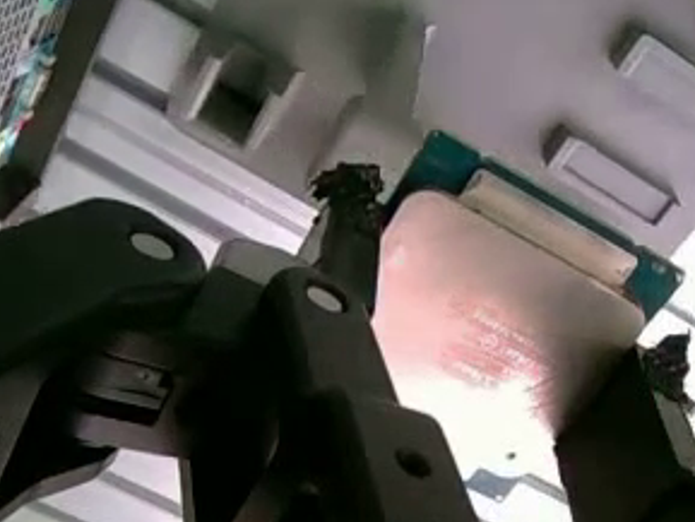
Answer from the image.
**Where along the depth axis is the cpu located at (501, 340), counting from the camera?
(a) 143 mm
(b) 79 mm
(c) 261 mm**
a

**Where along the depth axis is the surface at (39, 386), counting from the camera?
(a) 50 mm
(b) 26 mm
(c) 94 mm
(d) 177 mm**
c

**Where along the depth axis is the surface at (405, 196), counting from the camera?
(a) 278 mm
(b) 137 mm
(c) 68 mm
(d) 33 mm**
b

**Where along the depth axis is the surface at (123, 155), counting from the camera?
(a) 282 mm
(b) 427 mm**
b

